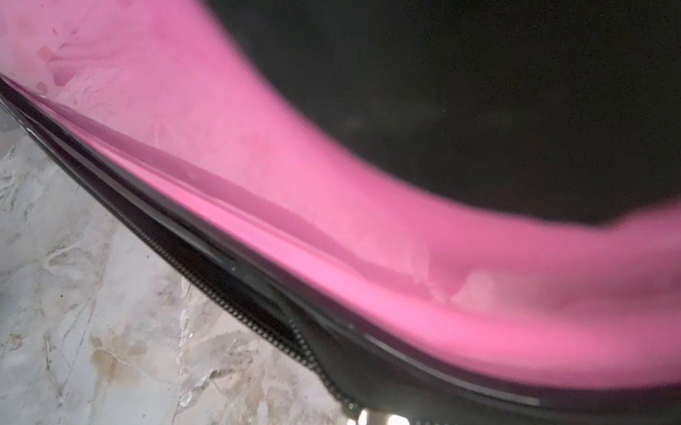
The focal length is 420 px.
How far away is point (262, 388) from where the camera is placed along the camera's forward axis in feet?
0.713

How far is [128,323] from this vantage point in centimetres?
29.0

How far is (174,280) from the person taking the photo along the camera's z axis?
11.39 inches

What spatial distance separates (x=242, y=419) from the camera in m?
0.215

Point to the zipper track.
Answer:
(235, 306)

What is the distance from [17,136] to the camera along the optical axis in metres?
0.598

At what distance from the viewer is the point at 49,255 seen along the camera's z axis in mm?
379

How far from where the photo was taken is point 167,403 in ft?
0.794

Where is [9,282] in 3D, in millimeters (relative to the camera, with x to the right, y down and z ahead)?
(-281, 59, 387)

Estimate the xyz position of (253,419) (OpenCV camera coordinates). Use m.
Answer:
(-0.044, 0.099, 0.211)

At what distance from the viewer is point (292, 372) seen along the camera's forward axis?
214 millimetres
